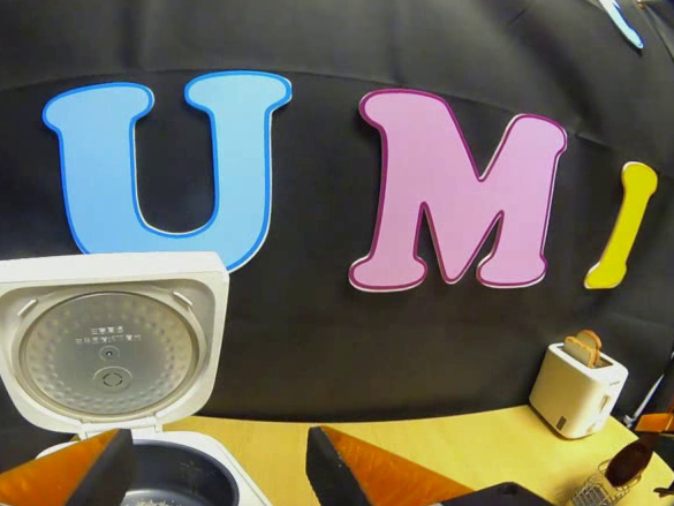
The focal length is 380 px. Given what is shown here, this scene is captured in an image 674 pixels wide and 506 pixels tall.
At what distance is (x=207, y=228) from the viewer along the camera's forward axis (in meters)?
0.451

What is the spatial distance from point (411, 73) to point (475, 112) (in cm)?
10.6

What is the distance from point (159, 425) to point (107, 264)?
261mm

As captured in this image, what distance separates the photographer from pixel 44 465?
75 mm

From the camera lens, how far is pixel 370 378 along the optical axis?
59.4 cm

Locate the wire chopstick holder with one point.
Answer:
(592,500)

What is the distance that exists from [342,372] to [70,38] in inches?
28.46

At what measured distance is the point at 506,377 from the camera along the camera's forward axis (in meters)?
0.649

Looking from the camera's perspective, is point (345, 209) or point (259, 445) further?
point (259, 445)

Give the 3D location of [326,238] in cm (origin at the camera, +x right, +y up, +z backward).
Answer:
(-1.3, 2.2, -48.9)

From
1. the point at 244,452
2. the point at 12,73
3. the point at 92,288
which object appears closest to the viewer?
the point at 92,288

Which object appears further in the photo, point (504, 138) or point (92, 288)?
point (504, 138)

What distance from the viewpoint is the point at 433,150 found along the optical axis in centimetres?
46.7

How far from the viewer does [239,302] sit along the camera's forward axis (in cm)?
49.9

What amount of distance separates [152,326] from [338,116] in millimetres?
355

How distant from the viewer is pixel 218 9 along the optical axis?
376mm

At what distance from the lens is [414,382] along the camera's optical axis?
0.616 metres

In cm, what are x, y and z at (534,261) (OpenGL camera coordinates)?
(32.8, -1.1, -54.4)
